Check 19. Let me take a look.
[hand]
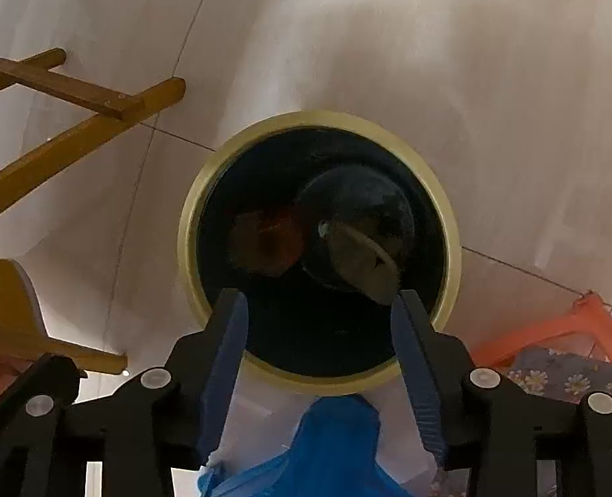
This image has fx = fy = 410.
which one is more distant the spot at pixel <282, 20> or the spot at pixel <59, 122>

the spot at pixel <59, 122>

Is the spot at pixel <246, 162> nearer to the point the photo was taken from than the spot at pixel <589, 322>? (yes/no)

yes

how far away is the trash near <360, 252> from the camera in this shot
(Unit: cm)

55.2 centimeters

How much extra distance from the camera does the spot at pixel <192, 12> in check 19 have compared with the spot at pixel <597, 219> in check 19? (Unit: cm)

10.0 centimeters

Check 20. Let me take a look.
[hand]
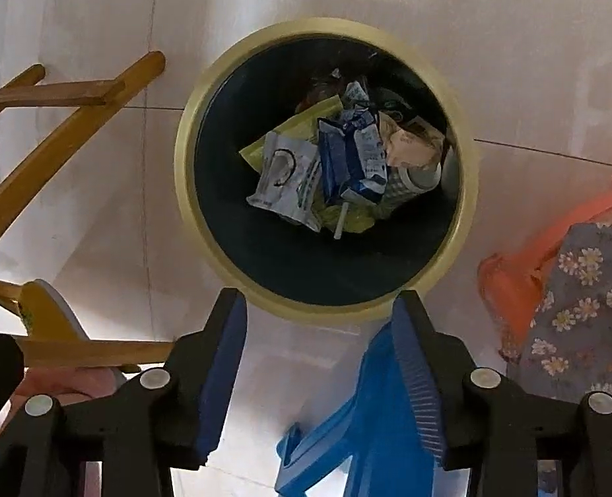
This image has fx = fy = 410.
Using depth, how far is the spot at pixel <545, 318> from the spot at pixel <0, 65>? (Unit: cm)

111.4 centimeters

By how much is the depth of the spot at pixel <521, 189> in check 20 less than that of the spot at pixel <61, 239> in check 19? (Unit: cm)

23.6 centimeters

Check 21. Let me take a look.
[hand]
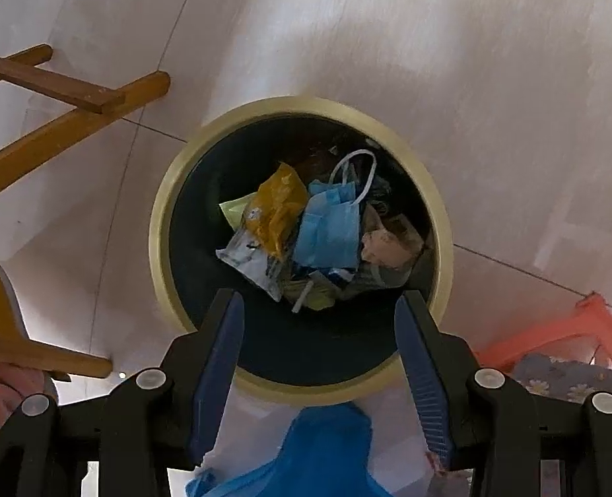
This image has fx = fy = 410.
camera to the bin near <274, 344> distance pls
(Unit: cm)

39.3 centimeters

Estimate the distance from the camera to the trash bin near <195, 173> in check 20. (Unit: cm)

34.0 centimeters

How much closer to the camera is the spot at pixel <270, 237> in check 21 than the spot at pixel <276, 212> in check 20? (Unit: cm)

6.2 centimeters

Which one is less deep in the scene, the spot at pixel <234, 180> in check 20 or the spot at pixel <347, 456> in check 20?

the spot at pixel <234, 180> in check 20

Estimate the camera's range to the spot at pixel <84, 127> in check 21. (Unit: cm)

44.1 centimeters

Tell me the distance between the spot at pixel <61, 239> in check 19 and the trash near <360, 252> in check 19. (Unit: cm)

60.0 centimeters

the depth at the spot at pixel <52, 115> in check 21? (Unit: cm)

65.2 centimeters

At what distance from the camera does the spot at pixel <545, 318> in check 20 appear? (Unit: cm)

28.0 centimeters

